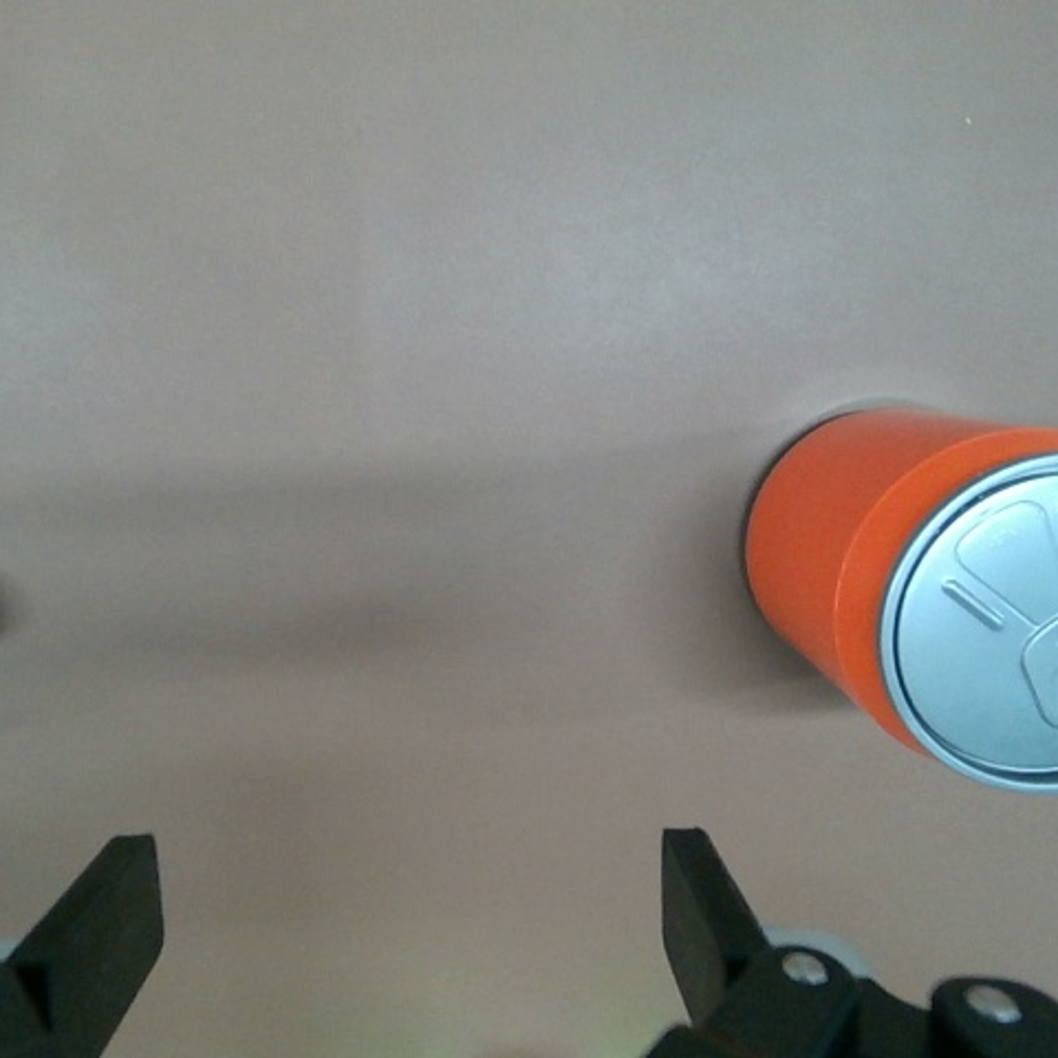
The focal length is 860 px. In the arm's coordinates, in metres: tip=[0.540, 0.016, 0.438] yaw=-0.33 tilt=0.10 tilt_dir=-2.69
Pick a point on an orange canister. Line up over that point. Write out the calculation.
Orange canister: at (964, 571)
Where the gripper would land: (490, 500)
Error right in the image ≈ 0.227 m
Error up in the image ≈ -0.004 m
Image right, in the arm's axes = (cos(yaw), sin(yaw)) = (cos(-0.33), sin(-0.33)) = (0.946, -0.324)
Image up, in the arm's axes = (-sin(yaw), cos(yaw)) = (0.324, 0.946)
Move = error right × image right + error up × image up = 0.227 × (0.946, -0.324) + (-0.004) × (0.324, 0.946) = (0.213, -0.077) m
Goal = tip + move = (0.540, 0.016) + (0.213, -0.077) = (0.753, -0.061) m
Distance to move = √(0.213² + (-0.077)²) = 0.226 m
Lined up before the move (within 0.02 m)? 0.226 ≥ 0.02, so no
